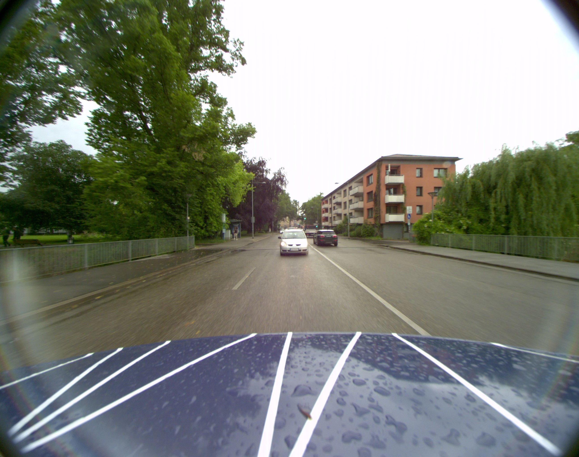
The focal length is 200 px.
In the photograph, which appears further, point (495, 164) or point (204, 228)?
point (204, 228)

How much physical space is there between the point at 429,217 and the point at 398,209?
13981 mm

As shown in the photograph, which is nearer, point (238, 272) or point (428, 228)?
point (238, 272)

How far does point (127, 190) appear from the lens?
1006 centimetres

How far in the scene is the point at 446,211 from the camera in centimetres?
1769

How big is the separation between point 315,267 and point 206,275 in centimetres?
437

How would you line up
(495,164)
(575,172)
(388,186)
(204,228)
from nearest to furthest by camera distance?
(575,172), (495,164), (204,228), (388,186)

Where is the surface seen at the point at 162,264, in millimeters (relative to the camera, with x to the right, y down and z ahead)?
(-6104, 1616, 9678)

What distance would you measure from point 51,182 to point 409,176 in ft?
159

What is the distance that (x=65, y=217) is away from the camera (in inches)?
957

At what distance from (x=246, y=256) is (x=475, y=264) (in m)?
11.6

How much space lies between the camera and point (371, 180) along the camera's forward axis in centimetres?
3364

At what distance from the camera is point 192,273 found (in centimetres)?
819

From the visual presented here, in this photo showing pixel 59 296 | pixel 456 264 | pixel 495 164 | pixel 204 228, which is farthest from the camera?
pixel 204 228

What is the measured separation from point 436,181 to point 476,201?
51.0 ft

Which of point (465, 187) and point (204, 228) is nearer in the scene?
point (465, 187)

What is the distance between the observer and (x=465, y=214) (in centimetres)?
1666

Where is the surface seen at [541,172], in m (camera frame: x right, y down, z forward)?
(17.17, -4.01, 13.94)

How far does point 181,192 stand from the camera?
49.9ft

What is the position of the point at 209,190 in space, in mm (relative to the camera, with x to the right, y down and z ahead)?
(-8563, -4194, 21376)

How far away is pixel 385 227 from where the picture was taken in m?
29.9

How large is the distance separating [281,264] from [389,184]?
86.3ft

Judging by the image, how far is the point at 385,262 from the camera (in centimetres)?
972
